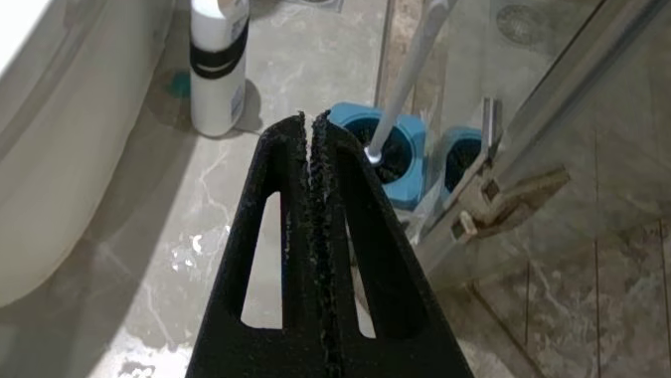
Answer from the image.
From the look of it, the holder at pixel 391,151 is 0.63 meters from the camera.
The real-world distance between pixel 405,69 and the holder at pixel 391,151 is approximately 0.13 meters.
From the viewpoint, pixel 146,236 is farther than pixel 617,41 by approximately 0.39 meters.
The 3D distance between pixel 206,184 and pixel 195,293 comes to 0.13 meters.
Relative to the camera, pixel 206,184 sits at a depth of 0.75 meters.
